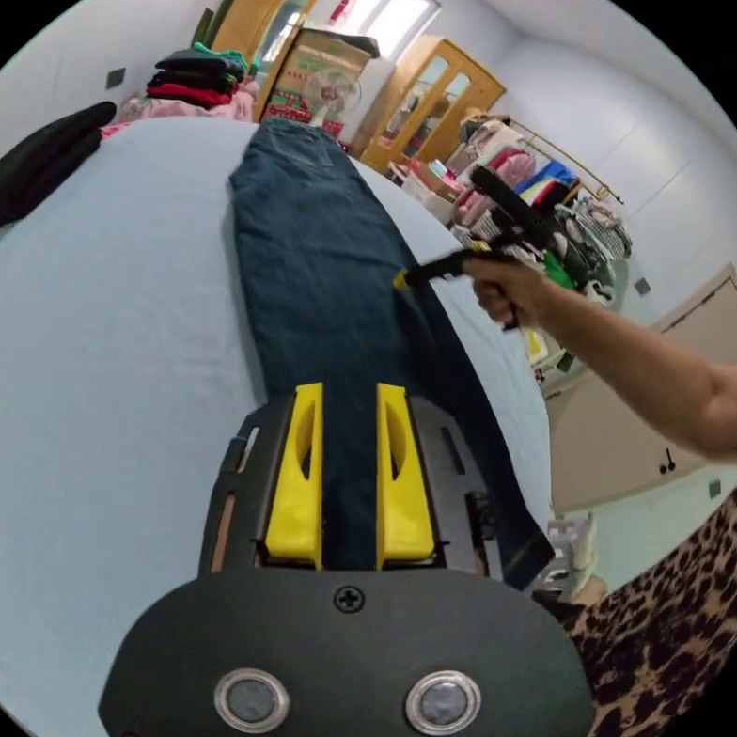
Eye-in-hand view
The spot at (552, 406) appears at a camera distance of 240.6 centimeters.
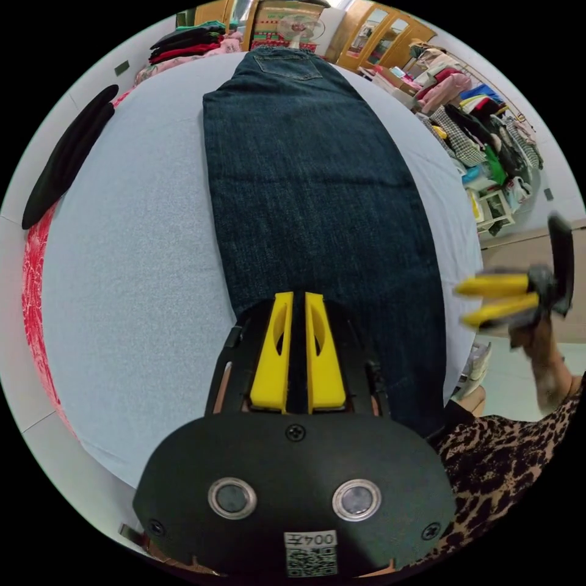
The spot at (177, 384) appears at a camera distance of 16.0 centimeters.
